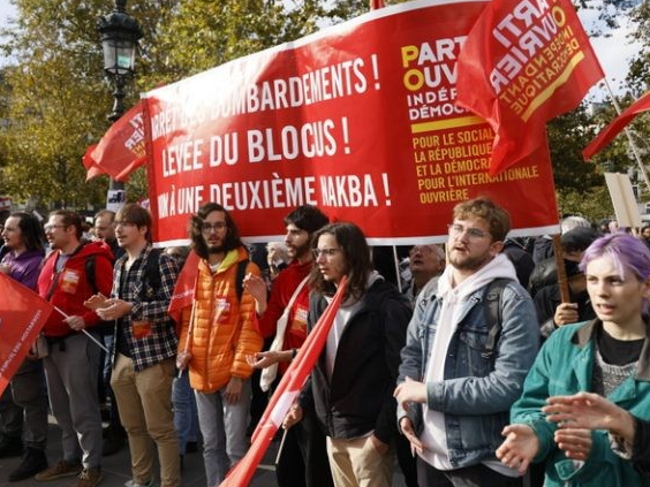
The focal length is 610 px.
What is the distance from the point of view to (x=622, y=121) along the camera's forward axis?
3225mm

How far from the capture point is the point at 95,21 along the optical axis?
834 inches

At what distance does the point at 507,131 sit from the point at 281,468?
2.36m

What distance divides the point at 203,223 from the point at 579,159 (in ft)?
50.5

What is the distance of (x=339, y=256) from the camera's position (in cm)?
307

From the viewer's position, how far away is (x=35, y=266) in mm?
4952

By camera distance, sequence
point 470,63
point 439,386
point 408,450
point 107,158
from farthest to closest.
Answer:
point 107,158, point 408,450, point 470,63, point 439,386

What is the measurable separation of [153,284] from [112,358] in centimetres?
64

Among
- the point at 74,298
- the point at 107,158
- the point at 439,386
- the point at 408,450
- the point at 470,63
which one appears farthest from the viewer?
the point at 107,158

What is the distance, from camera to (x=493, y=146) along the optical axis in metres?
2.99

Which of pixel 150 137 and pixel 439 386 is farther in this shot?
pixel 150 137

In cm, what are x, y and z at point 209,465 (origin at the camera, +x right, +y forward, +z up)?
(-74, 392, -142)

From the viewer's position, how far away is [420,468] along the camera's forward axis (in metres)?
2.70

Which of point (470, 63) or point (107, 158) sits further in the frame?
point (107, 158)

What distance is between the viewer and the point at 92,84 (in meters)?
21.7

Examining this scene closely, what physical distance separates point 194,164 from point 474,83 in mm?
2026

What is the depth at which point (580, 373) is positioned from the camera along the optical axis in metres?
2.10

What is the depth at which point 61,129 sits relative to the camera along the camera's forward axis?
20399mm

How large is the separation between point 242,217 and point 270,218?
20 cm

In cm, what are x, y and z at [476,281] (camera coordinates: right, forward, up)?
(62, 252, -15)

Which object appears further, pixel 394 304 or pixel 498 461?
pixel 394 304

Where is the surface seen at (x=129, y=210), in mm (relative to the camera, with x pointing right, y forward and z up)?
(-1365, 4233, 234)

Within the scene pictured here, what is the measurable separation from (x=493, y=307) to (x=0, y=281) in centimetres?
353
